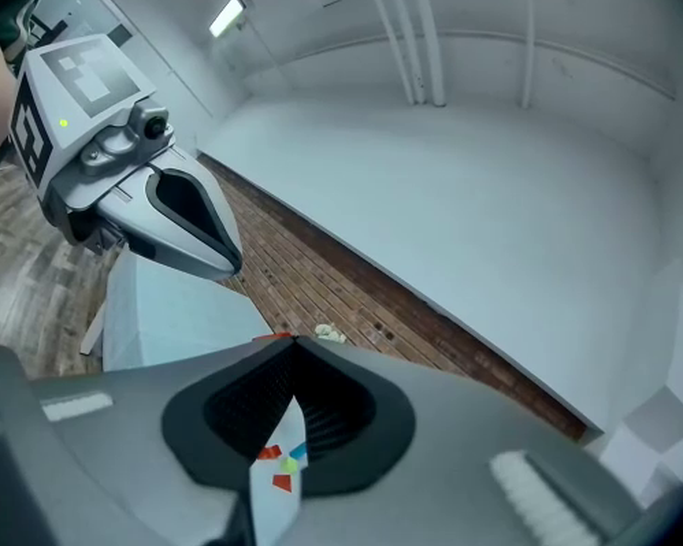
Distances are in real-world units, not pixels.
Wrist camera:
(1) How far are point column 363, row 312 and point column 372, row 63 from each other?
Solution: Approx. 2.282 m.
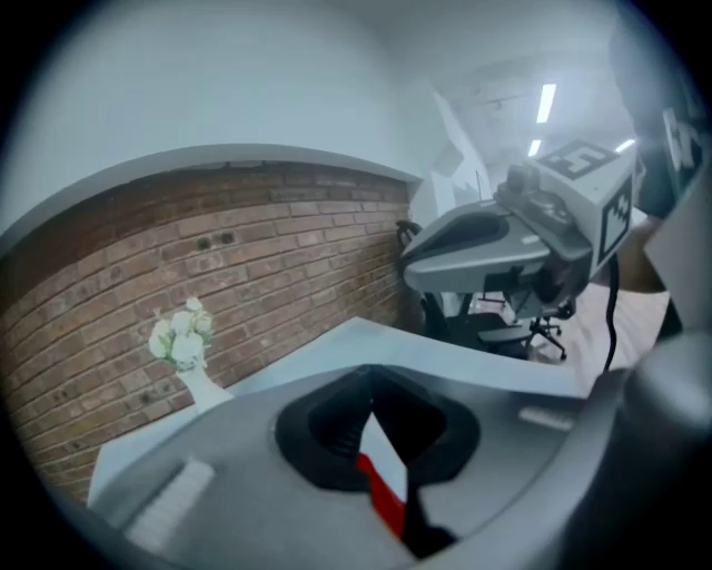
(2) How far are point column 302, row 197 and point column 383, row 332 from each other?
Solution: Approx. 0.601 m.
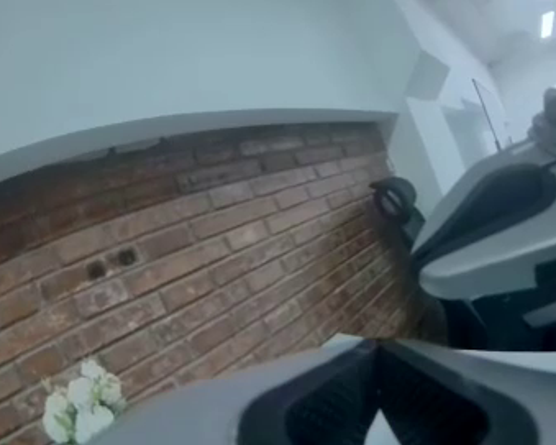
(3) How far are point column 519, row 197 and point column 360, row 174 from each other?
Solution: Approx. 0.896 m.
